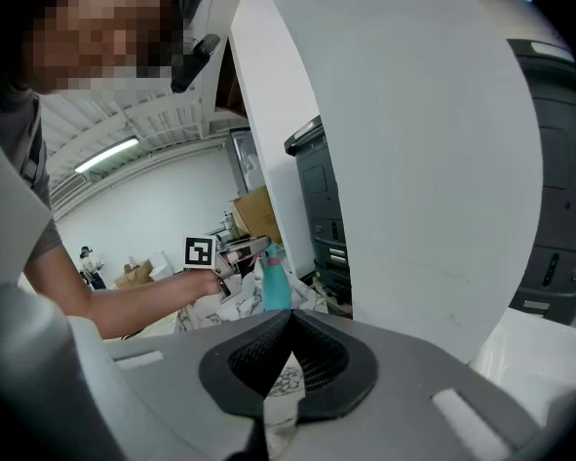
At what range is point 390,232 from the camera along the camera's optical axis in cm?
14.6

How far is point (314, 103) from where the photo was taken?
1.018 metres

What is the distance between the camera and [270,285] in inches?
13.98

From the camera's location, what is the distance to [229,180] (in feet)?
10.834

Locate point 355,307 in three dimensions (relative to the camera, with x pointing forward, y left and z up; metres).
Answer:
(0.247, -0.128, -0.148)

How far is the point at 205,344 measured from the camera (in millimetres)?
51

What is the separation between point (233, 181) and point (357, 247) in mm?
3653

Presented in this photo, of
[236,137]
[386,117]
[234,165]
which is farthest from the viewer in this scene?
[234,165]

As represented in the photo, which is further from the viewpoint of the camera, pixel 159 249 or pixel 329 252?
pixel 159 249

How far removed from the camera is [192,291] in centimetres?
26.0

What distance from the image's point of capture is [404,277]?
5.63 inches

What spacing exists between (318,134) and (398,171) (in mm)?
555

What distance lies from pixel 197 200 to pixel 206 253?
339.6cm

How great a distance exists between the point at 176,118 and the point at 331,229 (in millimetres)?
3151

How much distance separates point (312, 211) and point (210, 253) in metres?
0.621

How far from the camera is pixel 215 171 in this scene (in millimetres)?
3119

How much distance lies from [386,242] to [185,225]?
3664 mm

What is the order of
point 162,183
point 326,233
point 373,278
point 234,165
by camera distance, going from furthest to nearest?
point 162,183, point 234,165, point 326,233, point 373,278

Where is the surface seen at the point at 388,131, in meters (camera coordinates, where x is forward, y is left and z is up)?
(0.108, -0.094, 0.095)

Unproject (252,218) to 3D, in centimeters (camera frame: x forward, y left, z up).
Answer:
(105.9, 25.6, 8.5)

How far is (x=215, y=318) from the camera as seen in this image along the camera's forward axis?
58.1 cm

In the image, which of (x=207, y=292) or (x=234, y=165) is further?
(x=234, y=165)

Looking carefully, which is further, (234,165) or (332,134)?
(234,165)
